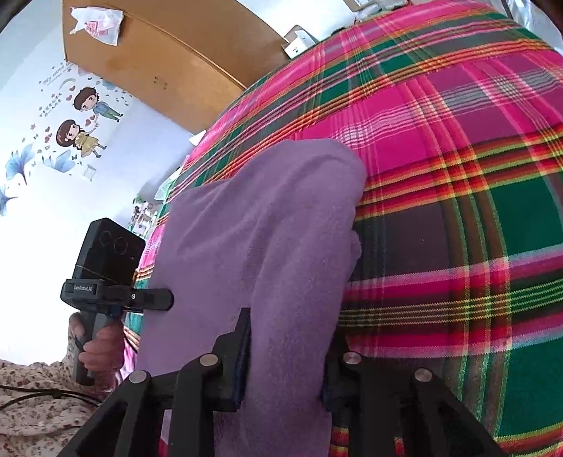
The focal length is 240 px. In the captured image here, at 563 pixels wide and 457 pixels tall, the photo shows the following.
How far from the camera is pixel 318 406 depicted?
7.6 cm

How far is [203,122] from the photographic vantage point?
4.847ft

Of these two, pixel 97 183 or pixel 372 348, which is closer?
pixel 372 348

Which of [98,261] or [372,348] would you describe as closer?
[372,348]

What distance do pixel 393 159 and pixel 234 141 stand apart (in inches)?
12.02

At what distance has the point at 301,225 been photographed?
117 millimetres

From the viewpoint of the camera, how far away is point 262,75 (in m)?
1.106

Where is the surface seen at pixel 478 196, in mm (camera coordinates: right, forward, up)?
(97, 87, 19)

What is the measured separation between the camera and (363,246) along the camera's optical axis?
0.411 feet

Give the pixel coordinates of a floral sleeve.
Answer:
[23,406]

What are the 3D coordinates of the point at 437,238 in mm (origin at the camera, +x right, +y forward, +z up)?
(75, 97, -3)

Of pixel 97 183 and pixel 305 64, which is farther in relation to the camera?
pixel 97 183

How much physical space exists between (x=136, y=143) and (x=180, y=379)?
1.828m

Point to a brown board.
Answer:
(147, 46)

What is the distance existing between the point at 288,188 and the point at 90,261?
0.228 m

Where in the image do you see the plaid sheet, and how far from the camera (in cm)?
(476, 174), 9.2 cm

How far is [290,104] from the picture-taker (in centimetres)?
29.9

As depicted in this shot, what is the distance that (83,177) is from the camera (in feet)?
3.907

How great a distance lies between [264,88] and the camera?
0.439m

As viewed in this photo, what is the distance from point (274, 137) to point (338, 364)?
256 millimetres
